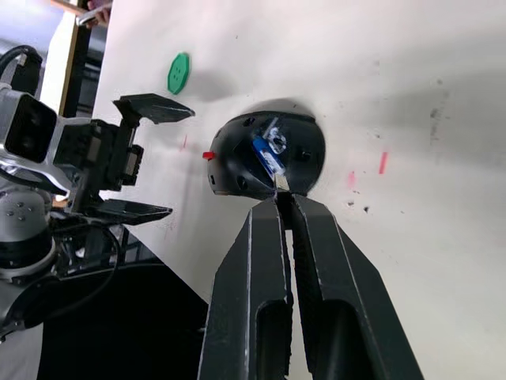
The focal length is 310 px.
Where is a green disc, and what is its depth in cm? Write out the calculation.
Pixel: (179, 69)
Endpoints: (172, 92), (185, 53)
Size in the image = √((185 - 172)² + (92 - 53)²) = 41 px
Physical size ≈ 4.6 cm
Distance = focal length × physical size / size in the image = 310 × 4.6 / 41 = 34.8 cm
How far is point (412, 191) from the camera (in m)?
0.145
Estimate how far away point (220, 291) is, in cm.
6.2
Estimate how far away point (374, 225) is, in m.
0.158
